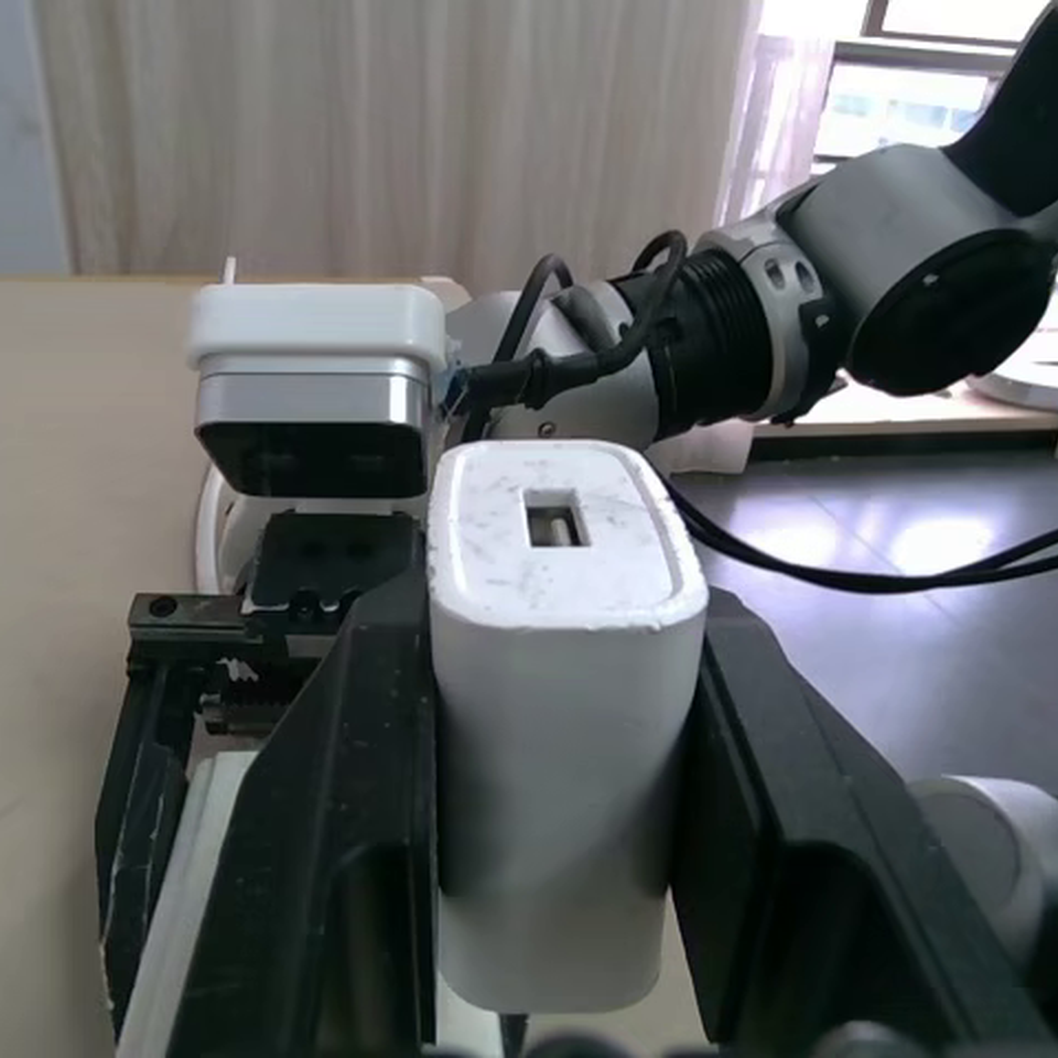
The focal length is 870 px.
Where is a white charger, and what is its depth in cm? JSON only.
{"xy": [567, 589], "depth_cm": 6.9}
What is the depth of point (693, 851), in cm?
7.1
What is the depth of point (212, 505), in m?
0.334
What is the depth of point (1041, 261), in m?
0.263
